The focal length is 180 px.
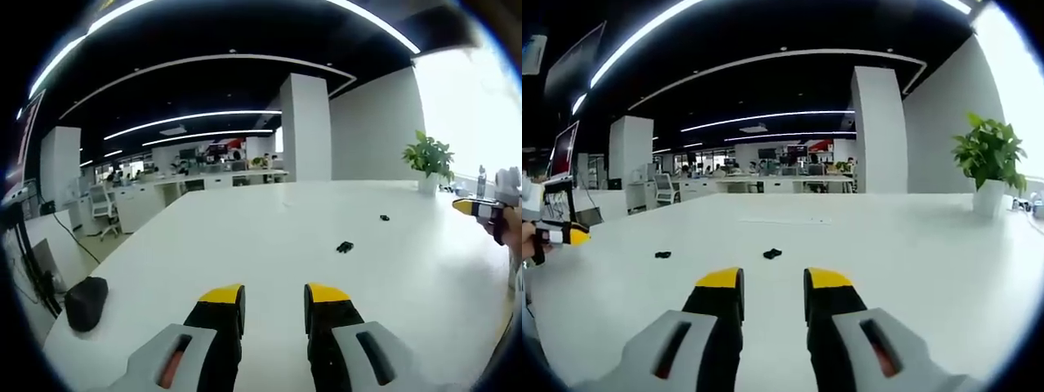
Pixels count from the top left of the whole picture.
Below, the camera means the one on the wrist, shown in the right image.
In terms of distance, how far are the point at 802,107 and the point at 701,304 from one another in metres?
5.219

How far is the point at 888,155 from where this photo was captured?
277.8 centimetres

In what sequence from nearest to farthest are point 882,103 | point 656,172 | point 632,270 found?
point 632,270, point 882,103, point 656,172

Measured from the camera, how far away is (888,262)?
257 millimetres

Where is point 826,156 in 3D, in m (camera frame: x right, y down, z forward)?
(1.245, -1.122, 5.021)

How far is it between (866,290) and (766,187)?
8.501 feet

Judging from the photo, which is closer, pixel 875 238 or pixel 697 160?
pixel 875 238

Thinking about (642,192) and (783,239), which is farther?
(642,192)

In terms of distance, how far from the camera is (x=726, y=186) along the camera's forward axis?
10.435 ft

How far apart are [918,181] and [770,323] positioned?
4111mm

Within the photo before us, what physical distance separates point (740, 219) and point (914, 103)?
4138mm

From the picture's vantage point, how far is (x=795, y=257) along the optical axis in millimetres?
308

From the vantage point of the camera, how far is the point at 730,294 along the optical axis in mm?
77

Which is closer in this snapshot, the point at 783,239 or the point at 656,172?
the point at 783,239

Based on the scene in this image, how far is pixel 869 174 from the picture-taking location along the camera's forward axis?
2899 millimetres

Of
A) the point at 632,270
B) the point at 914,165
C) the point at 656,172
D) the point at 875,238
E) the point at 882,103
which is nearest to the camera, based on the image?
the point at 632,270

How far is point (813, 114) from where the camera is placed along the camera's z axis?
4749 millimetres

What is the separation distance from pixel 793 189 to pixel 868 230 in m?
2.374

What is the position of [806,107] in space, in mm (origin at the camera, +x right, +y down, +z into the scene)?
(665, -2429, 4592)

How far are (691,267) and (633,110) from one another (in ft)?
18.833

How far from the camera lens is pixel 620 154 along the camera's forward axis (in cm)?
332.7

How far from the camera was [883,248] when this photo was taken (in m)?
0.311

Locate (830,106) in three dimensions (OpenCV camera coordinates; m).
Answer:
(1.325, -2.461, 4.520)
